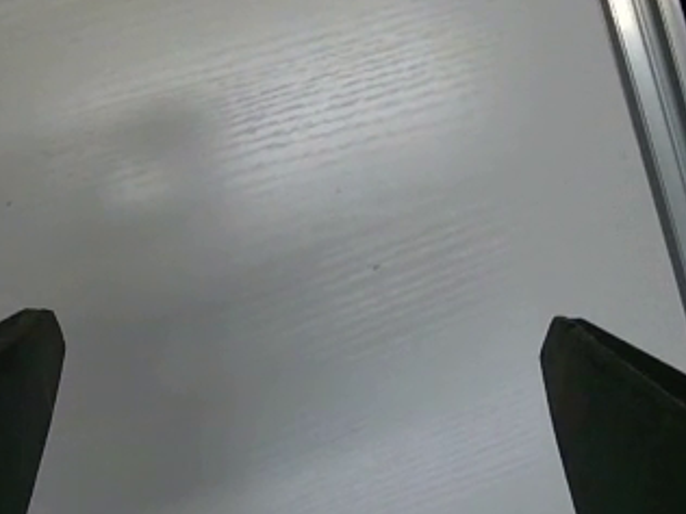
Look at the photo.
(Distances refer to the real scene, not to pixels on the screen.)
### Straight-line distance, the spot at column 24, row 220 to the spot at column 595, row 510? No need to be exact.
230 mm.

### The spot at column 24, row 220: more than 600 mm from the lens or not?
No.

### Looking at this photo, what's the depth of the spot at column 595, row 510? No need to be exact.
125 mm.

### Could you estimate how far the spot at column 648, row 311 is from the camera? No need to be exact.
344 mm.

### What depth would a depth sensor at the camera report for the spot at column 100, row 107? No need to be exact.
295 mm.

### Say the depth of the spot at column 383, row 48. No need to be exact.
312 mm.

